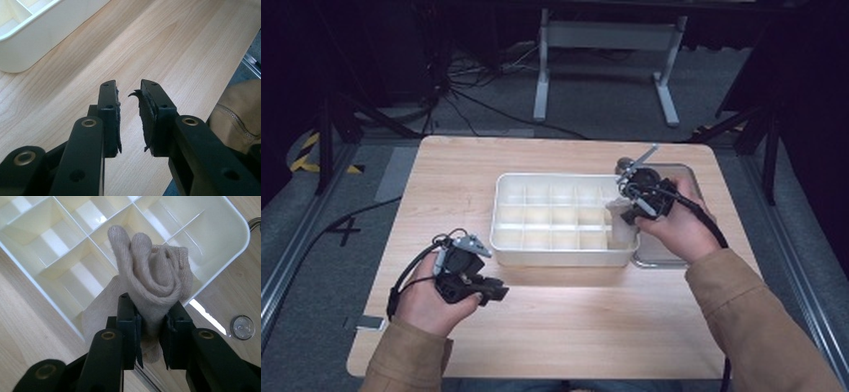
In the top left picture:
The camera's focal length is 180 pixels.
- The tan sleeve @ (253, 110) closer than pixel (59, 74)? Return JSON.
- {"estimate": false}
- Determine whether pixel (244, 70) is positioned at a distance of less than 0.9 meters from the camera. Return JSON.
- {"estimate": false}
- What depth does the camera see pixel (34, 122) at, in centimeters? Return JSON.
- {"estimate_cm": 18.0}
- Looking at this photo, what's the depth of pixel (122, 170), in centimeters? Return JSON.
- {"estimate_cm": 19.8}
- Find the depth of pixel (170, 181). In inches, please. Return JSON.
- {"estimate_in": 8.7}
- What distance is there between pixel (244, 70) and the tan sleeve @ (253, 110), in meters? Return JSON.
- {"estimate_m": 1.050}
